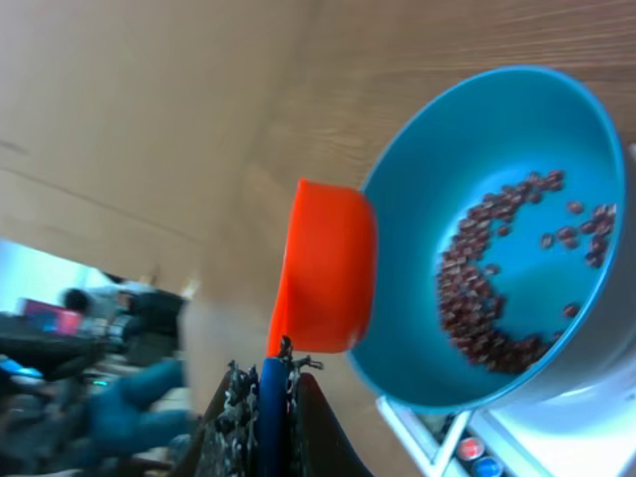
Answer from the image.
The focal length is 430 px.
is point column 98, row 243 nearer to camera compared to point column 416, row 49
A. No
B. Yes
A
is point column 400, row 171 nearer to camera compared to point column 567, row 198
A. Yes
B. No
B
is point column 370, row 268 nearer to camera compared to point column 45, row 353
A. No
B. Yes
B
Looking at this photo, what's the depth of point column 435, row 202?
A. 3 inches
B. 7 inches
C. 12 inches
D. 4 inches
C
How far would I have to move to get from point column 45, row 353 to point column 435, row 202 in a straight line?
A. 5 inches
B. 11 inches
B
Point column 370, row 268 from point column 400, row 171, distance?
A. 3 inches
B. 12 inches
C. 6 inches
C
